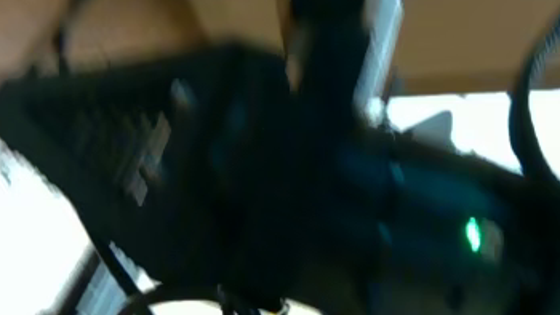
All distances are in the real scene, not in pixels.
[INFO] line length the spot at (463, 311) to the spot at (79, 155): 10.6 cm.
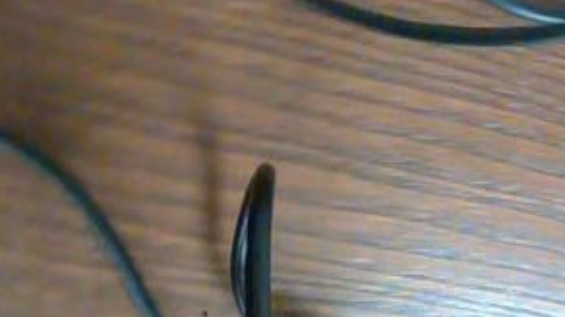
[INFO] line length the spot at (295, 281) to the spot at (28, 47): 7.4 cm.
